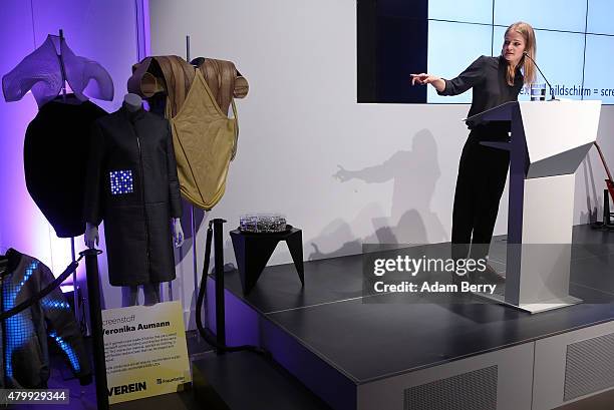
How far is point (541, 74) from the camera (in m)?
3.062
